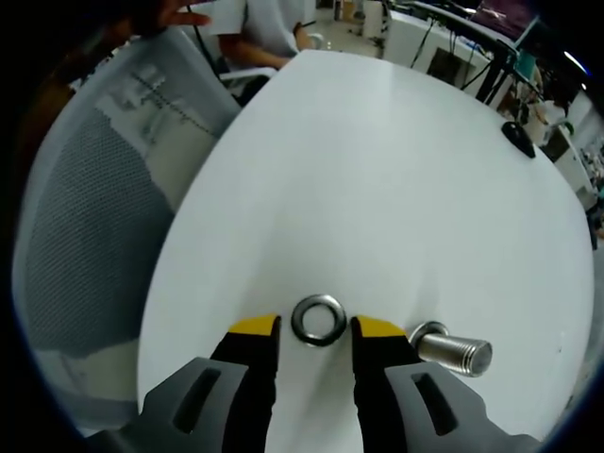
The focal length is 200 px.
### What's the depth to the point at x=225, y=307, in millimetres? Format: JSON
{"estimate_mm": 125}

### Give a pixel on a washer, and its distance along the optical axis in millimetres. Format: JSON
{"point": [295, 319], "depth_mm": 120}

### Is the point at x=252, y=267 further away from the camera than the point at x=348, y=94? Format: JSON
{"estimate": false}

